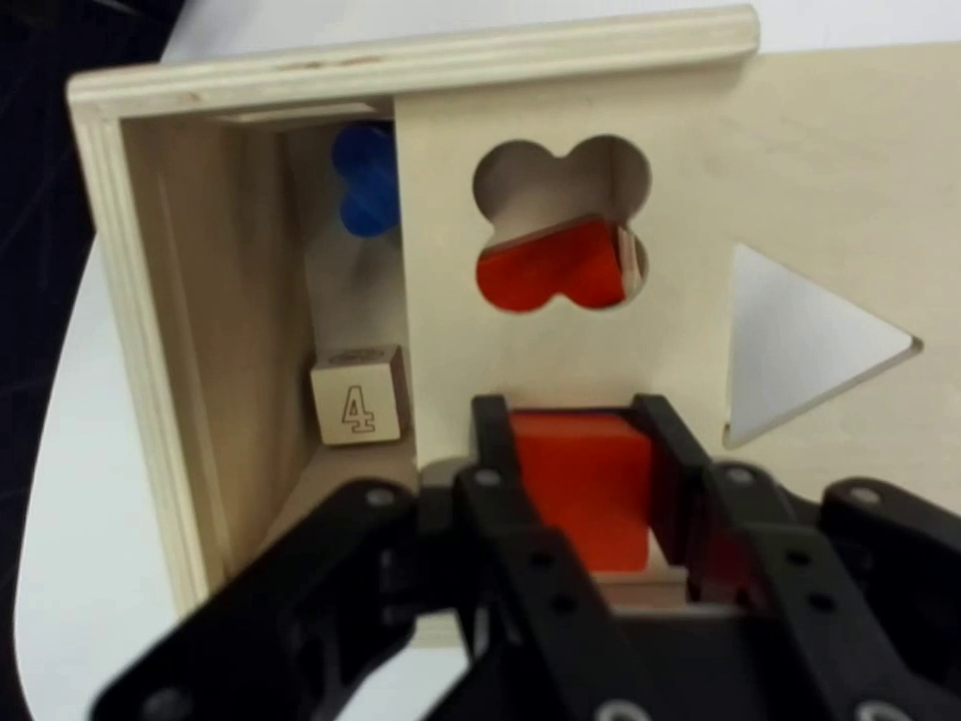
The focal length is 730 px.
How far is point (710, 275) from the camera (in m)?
0.167
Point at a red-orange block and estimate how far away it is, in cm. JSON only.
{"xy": [588, 492], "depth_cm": 15.5}
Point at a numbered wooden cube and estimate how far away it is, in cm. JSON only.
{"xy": [357, 405], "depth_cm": 27.8}
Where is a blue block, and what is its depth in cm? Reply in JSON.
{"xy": [368, 182], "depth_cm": 23.9}
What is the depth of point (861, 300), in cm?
16.8
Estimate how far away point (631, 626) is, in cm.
9.4
